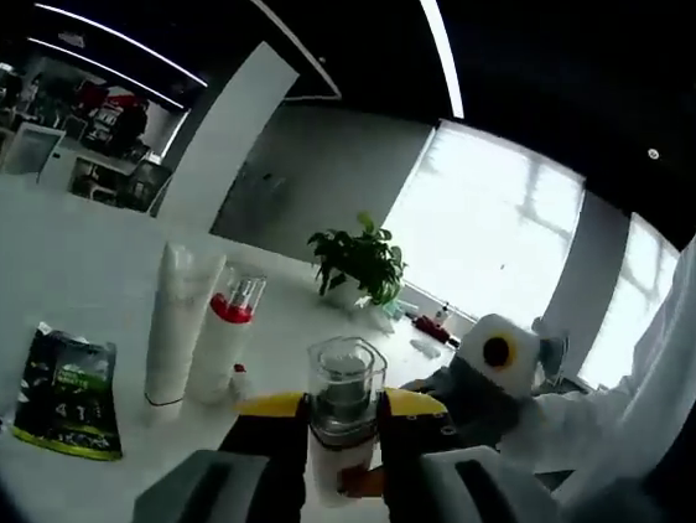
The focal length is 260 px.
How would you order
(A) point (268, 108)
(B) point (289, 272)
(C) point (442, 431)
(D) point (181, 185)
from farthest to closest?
(A) point (268, 108) > (D) point (181, 185) > (B) point (289, 272) > (C) point (442, 431)

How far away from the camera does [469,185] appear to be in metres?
2.29

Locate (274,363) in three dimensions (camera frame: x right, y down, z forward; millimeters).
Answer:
(-123, 169, 399)

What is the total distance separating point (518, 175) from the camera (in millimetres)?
2061

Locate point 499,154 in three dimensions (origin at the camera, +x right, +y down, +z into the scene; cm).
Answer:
(153.8, -110.3, 217.1)

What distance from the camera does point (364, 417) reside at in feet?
0.31

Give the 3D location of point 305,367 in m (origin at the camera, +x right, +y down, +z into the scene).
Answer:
(-0.076, 0.188, 0.435)

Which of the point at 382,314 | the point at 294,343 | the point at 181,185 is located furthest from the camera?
the point at 181,185

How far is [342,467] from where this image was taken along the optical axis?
0.311ft

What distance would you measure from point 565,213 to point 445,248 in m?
1.30

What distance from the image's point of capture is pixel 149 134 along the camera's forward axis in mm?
3774

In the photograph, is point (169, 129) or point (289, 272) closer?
point (289, 272)

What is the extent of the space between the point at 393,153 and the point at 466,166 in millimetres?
803

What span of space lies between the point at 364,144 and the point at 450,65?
147.3 centimetres

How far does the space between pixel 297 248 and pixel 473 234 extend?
1.85 meters

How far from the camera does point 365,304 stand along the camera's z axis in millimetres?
1009

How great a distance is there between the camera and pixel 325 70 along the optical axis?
251.9 centimetres

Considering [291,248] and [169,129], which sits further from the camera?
[169,129]

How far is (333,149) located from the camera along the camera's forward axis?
9.731 feet

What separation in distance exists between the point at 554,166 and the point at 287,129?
340.3cm

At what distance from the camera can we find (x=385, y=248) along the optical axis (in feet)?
3.21

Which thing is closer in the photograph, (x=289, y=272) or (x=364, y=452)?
(x=364, y=452)

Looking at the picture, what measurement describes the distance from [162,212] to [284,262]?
6.309ft
